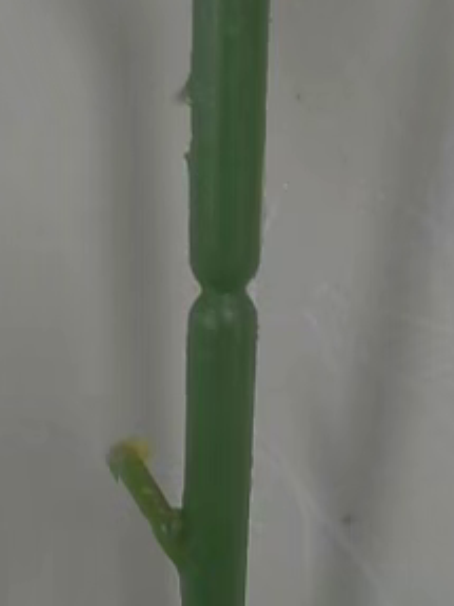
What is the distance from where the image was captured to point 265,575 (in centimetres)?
9.4

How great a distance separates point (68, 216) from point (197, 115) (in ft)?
0.070

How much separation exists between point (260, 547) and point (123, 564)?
1.7 cm

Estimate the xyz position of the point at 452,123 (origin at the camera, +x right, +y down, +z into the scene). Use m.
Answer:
(0.023, -0.018, 0.089)

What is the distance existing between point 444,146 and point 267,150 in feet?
0.061

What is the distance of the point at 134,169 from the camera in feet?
0.306

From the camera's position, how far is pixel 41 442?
96 millimetres

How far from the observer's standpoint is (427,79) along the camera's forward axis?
0.089 meters

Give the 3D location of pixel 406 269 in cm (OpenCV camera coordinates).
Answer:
(1.9, -0.3, 9.1)

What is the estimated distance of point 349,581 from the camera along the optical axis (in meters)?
0.093

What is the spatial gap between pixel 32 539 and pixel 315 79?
0.202 feet

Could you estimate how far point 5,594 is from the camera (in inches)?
3.86

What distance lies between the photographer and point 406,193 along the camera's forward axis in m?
0.090

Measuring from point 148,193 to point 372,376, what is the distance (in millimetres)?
32

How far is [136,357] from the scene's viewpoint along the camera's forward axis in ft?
0.310

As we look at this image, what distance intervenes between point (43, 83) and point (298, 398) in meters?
0.045

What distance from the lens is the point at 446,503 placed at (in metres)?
0.092

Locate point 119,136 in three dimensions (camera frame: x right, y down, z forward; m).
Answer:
(-0.012, -0.018, 0.093)
